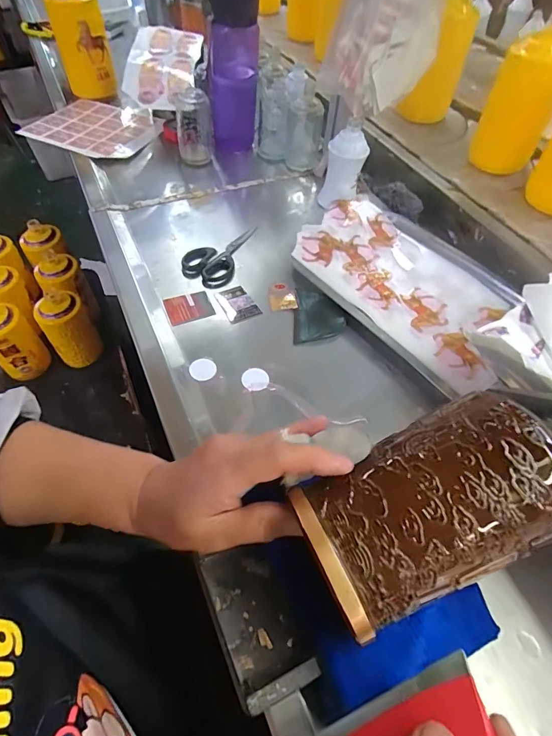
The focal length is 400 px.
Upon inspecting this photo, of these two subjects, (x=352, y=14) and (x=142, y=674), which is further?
(x=352, y=14)

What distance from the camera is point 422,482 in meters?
0.23

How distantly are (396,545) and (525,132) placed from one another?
64.6cm

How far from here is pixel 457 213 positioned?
0.57m

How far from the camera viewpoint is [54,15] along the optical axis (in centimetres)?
64.2

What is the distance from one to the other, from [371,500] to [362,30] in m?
0.50

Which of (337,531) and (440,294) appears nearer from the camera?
(337,531)

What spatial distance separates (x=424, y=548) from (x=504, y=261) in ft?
1.51

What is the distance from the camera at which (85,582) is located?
1.283 ft

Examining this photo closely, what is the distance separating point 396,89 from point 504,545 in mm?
533

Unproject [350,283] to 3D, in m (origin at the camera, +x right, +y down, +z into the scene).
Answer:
(0.091, -0.105, 0.501)

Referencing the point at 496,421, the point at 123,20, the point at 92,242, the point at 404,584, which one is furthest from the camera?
the point at 92,242

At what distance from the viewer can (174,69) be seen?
0.66 metres

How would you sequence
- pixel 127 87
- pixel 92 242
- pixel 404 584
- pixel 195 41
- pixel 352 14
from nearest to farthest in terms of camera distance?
pixel 404 584, pixel 352 14, pixel 127 87, pixel 195 41, pixel 92 242

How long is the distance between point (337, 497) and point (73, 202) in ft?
6.32

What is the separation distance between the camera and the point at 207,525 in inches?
9.68

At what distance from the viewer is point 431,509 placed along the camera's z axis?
0.718ft

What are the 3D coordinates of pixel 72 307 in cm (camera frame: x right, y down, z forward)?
(-38.4, -11.3, 74.1)

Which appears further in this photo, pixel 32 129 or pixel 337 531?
pixel 32 129

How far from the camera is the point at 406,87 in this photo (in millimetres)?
522

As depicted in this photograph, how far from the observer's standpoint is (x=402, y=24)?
1.461 feet

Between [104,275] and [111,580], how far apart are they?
113.4 cm

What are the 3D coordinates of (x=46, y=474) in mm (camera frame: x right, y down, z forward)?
(-157, 72, 271)
